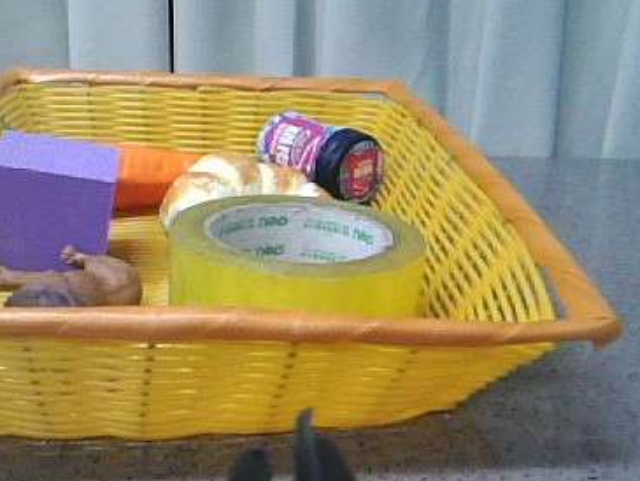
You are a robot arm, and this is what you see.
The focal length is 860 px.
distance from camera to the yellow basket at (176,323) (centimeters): 26.5
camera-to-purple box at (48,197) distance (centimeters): 41.0
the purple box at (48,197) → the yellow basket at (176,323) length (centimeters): 17.4
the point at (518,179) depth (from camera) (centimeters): 69.7
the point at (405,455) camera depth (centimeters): 31.1
